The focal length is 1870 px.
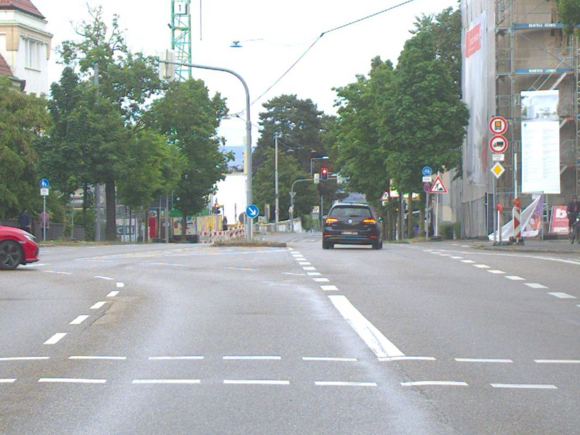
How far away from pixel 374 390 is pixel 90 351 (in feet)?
13.5

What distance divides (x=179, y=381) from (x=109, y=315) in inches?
319

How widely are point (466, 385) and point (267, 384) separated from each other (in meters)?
1.55

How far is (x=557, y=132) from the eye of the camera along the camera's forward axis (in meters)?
79.3

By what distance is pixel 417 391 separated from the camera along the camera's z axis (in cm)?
1422

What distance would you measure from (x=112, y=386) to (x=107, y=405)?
4.28ft

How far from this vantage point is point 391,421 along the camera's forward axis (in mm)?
12328

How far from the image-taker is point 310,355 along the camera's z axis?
17241 mm

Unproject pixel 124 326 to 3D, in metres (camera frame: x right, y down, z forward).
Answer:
(-1.85, 1.20, 20.82)

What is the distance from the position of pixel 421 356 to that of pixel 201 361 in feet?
6.88

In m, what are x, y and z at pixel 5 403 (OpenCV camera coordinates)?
(-1.98, 1.28, 12.92)

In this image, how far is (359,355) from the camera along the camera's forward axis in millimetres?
17287

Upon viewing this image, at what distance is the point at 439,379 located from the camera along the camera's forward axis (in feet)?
49.2

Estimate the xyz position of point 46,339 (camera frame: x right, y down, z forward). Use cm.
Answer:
(-251, 124, 1915)

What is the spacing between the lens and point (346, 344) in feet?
61.2

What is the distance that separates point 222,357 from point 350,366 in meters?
1.17

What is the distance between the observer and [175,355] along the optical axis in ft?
56.4

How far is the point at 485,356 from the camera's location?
1742cm
